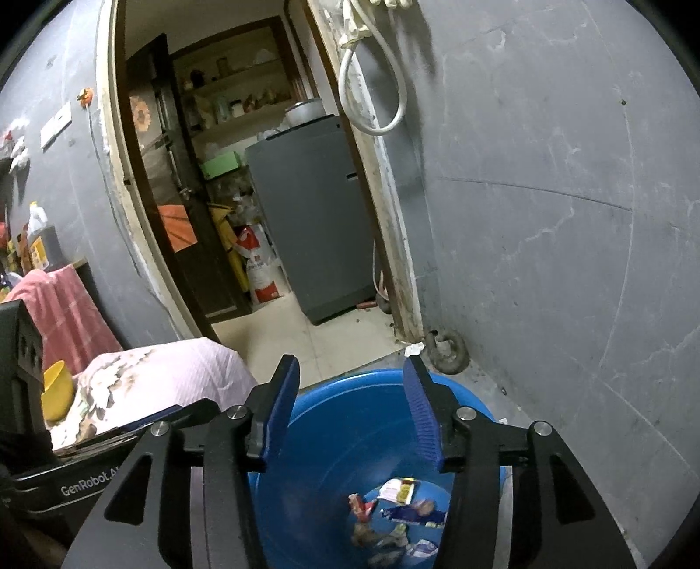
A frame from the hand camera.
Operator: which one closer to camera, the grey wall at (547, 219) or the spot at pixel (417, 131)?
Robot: The grey wall at (547, 219)
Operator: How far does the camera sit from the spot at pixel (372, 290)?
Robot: 125.9 cm
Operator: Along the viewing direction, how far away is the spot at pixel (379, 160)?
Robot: 68.3 cm
